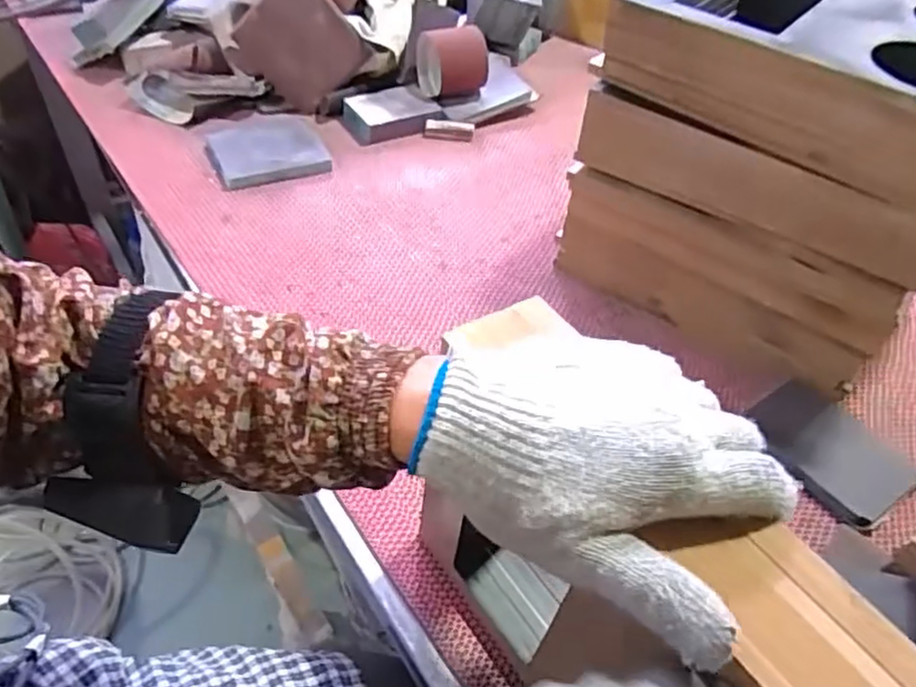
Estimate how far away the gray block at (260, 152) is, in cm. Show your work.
Opposite edges: (209, 161), (322, 139)
True size ≈ 12.7 cm
Size in pixels = √((322 - 209)² + (161 - 139)²) = 115 px
Focal length ≈ 690 px
Distance from the camera = focal length · true size / size in pixels = 690 · 12.7 / 115 = 76.2 cm
